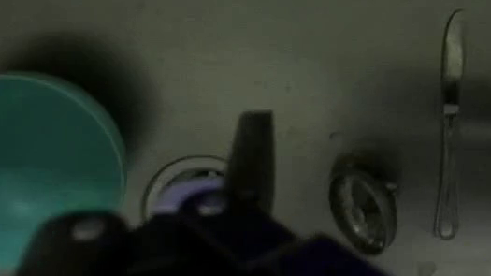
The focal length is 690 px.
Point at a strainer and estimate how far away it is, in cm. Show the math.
Location: (364, 208)
Edges: (329, 202), (396, 202)
Span in the image = 396 - 329 = 67 px
Actual span ~ 6.1 cm
Distance from the camera = focal length * actual span / span in the image = 690 * 6.1 / 67 = 62.8 cm
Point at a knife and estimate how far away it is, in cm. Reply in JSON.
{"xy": [448, 69], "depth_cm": 60.2}
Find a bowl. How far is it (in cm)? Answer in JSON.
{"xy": [13, 163], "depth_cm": 61.7}
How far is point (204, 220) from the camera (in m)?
0.111
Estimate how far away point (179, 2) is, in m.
0.584
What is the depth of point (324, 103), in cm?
61.3
